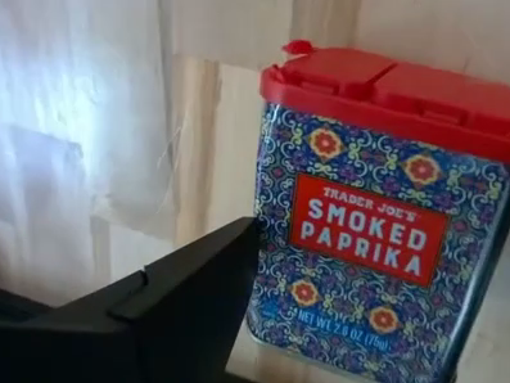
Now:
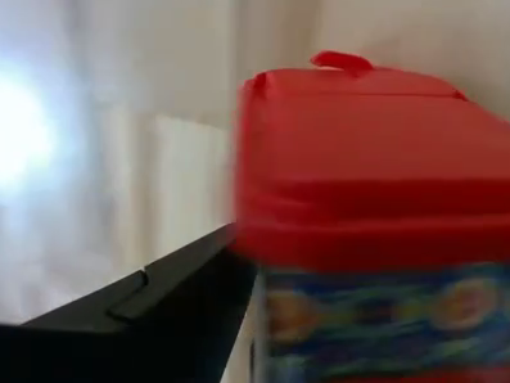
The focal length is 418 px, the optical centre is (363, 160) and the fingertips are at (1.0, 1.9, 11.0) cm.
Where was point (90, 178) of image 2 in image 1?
[161, 120]
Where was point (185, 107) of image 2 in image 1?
[245, 54]
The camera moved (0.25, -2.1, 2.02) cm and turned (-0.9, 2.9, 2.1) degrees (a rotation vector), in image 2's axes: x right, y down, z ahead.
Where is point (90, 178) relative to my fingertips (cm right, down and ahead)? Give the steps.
Match in image 1: (161, 120)
Lens distortion: small
Corrected for the turn = (161, 120) rotated by (0.9, -2.9, -2.1) degrees = (132, 120)
Shift in y = 120 − 178 = -58 px
Pixels from centre = 120 − 160 = -40 px
Depth = (focal length × move down − pixels from centre × move ahead) / shift = (418 × (-2.1) − (-40) × 2.02) / (-58) = (-877.8 − (-80.8)) / (-58) = -797 / (-58) = 13.7 cm
Right of the camera ≈ -9.1 cm
Down from the camera ≈ 0.6 cm
Offset = (right, down, depth) − fingertips = (-9.1, 0.6, 13.7) − (1.0, 1.9, 11.0) = (-10.1, -1.3, 2.7) cm
If I closed now, would that point be between the fingertips? no
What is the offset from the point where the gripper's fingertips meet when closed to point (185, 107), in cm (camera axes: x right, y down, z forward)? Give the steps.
Match in image 1: (245, 54)
Lens distortion: small
Corrected for the turn = (245, 54) rotated by (0.9, -2.9, -2.1) degrees = (217, 50)
Shift in y = 50 − 107 = -57 px
Pixels from centre = 50 − 160 = -110 px
Depth = (focal length × move down − pixels from centre × move ahead) / shift = (418 × (-2.1) − (-110) × 2.02) / (-57) = (-877.8 − (-222.2)) / (-57) = -655.6 / (-57) = 11.5 cm
Right of the camera = (x − centre x) × depth / focal length = (185 − 363) × 11.5 / 418 = -4.9 cm
Down from the camera = (y − centre y) × depth / focal length = (107 − 160) × 11.5 / 418 = -1.5 cm
Offset = (right, down, depth) − fingertips = (-4.9, -1.5, 11.5) − (1.0, 1.9, 11.0) = (-5.9, -3.4, 0.5) cm
If I closed now, would that point be between the fingertips? no
